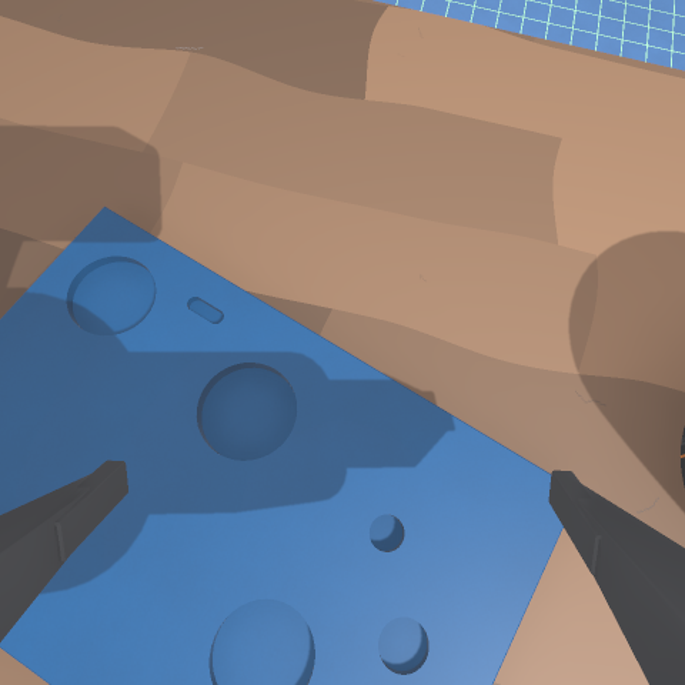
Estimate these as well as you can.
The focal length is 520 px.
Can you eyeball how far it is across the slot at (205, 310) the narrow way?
6 mm

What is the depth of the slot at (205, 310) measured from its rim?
4 mm

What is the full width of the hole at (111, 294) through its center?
31 mm

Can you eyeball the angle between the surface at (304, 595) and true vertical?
90 deg

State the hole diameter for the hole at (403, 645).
16 mm

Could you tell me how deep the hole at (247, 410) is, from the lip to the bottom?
7 mm

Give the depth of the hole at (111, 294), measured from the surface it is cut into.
5 mm

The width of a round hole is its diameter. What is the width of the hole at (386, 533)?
12 mm

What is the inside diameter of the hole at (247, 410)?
34 mm

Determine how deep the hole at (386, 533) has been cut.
6 mm

